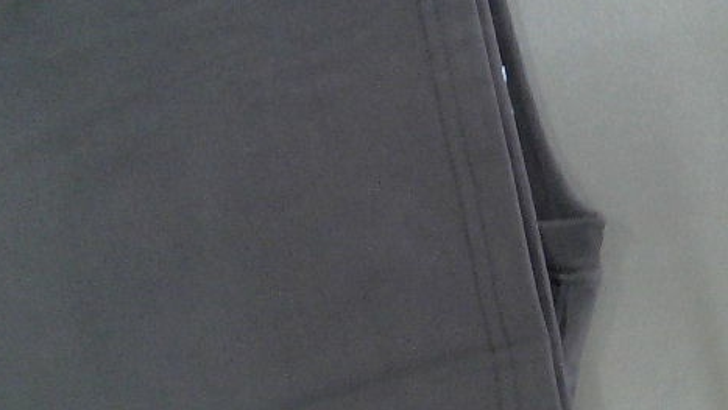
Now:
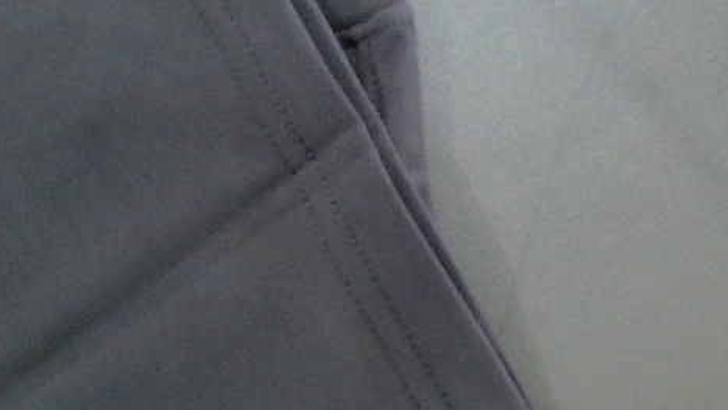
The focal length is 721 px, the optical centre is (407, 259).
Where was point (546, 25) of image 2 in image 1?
[685, 312]
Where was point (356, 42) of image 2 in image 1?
[560, 284]
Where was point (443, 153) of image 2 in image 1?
[590, 369]
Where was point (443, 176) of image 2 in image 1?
[585, 384]
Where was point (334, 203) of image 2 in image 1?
[512, 379]
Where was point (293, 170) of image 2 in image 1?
[493, 350]
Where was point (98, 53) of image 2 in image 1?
[395, 232]
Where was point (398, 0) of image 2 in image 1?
[596, 267]
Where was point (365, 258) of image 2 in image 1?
out of view
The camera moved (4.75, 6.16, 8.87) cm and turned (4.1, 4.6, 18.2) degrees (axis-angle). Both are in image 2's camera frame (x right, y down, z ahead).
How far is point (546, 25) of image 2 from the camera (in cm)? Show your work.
Same point in image 1: (685, 312)
Lens distortion: small
Corrected for the turn = (685, 312) rotated by (-4.1, -4.6, -18.2) degrees = (633, 283)
Shift in y = 283 − 25 = 258 px
Pixels from centre = 283 − 259 = 24 px
Depth = (focal length × move down − pixels from centre × move ahead) ÷ shift = (721 × 6.16 − 24 × 8.87) ÷ 258 = (4441.36 − 212.88) ÷ 258 = 4228.48 ÷ 258 = 16.4 cm
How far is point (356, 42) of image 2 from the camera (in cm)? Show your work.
Same point in image 1: (560, 284)
Lens distortion: small
Corrected for the turn = (560, 284) rotated by (-4.1, -4.6, -18.2) degrees = (510, 295)
Shift in y = 295 − 42 = 253 px
Pixels from centre = 295 − 259 = 36 px
Depth = (focal length × move down − pixels from centre × move ahead) ÷ shift = (721 × 6.16 − 36 × 8.87) ÷ 253 = (4441.36 − 319.32) ÷ 253 = 4122.04 ÷ 253 = 16.3 cm
